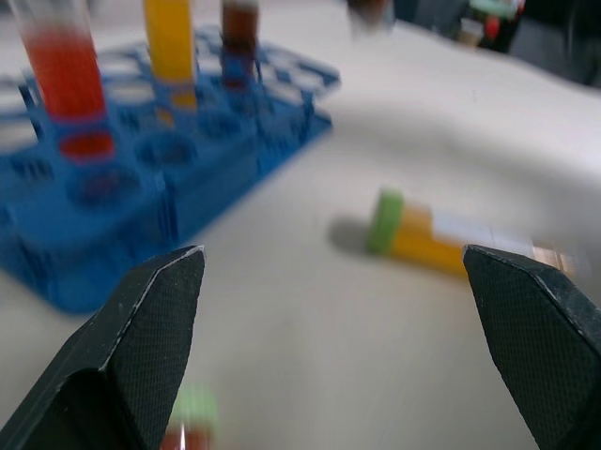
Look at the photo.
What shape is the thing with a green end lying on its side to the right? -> A cylinder
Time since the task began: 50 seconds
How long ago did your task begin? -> 50 seconds ago
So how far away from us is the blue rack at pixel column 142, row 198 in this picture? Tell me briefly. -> That's 153 millimetres.
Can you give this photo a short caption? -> Gripper above a table with colourful tubes
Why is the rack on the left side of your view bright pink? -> The rack on the left isn't pink; it's blue.
